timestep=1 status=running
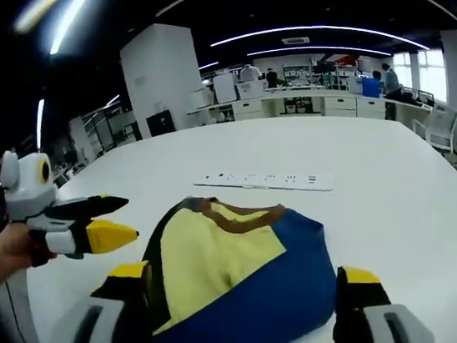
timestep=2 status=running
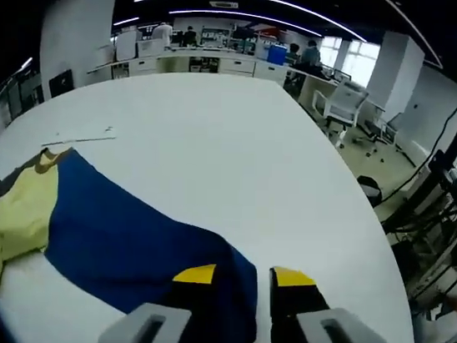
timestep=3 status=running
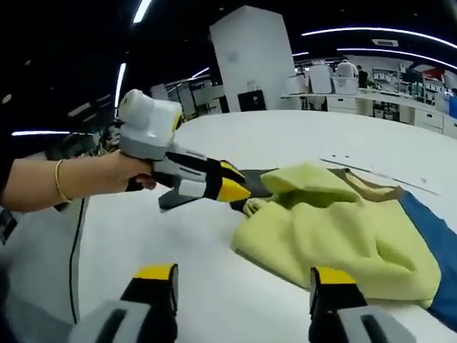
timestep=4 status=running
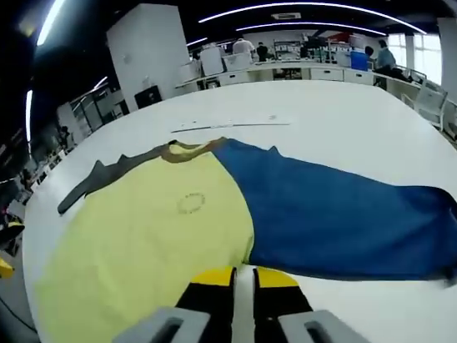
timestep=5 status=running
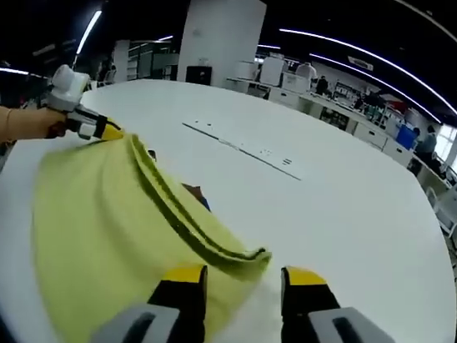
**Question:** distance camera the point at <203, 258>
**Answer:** 121 mm

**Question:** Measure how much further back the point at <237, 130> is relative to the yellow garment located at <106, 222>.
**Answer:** 265 mm

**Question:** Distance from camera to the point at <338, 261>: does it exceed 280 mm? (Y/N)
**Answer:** N

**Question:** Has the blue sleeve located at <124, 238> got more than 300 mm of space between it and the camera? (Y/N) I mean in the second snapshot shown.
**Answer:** N

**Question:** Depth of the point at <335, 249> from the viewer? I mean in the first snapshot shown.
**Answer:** 171 mm

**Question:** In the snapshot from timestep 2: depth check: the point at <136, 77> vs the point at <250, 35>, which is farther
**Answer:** the point at <250, 35>

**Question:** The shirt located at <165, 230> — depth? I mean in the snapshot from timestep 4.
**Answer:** 168 mm

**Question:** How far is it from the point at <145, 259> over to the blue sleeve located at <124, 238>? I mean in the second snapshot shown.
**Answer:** 35 mm

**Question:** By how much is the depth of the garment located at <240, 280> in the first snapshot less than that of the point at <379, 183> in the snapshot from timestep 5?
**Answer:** 175 mm

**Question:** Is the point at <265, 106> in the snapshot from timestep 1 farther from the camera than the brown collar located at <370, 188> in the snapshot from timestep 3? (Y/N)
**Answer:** Y

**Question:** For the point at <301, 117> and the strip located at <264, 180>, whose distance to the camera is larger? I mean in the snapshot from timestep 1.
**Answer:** the point at <301, 117>

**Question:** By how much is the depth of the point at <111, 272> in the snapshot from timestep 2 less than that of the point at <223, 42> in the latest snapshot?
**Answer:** 2149 mm

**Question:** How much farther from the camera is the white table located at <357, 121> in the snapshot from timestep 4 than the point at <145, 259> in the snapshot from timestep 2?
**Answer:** 148 mm

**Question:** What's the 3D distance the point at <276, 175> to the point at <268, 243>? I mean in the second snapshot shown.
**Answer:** 109 mm

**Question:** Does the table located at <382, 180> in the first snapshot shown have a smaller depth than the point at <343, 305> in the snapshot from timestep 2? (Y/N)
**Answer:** N

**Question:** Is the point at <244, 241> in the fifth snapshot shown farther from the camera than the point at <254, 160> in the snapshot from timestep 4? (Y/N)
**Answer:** N

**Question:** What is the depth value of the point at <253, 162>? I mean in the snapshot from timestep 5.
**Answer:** 285 mm

